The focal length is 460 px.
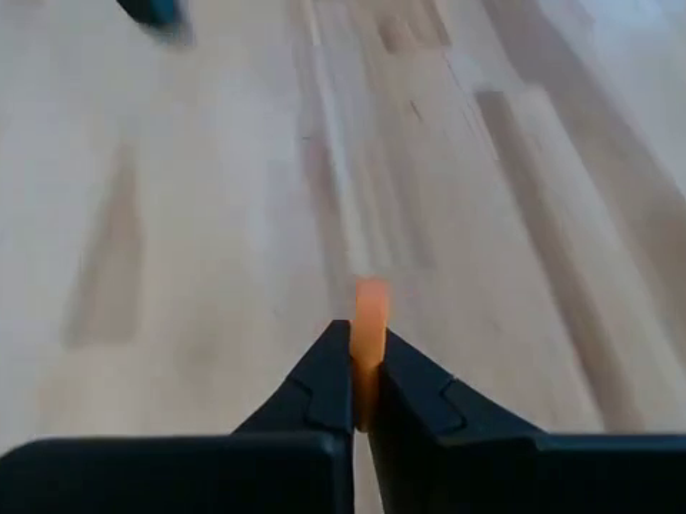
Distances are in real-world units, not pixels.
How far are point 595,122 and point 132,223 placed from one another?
0.257 metres

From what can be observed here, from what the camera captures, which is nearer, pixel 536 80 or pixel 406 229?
pixel 406 229

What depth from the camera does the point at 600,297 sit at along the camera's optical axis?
213 mm

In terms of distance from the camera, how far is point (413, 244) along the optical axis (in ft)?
0.725

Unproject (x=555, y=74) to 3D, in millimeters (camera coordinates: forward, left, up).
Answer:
(286, -129, 111)

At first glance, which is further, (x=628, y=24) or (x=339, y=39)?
(x=628, y=24)

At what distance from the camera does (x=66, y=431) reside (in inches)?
6.72

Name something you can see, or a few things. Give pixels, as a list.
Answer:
- orange band [369,327]

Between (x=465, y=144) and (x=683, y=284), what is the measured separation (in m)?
0.122

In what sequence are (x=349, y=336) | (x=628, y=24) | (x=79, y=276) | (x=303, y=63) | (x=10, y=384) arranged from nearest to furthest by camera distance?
(x=349, y=336) → (x=10, y=384) → (x=79, y=276) → (x=303, y=63) → (x=628, y=24)

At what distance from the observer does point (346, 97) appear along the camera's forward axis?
267 millimetres

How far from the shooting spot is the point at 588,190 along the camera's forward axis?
243mm

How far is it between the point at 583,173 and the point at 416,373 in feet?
0.708

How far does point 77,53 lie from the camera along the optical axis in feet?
0.896

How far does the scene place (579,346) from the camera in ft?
0.660

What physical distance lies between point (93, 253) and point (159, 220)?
1.31 inches

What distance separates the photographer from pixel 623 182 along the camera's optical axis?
24.7cm

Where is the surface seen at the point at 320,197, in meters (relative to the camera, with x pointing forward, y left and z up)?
(0.231, 0.011, 0.030)
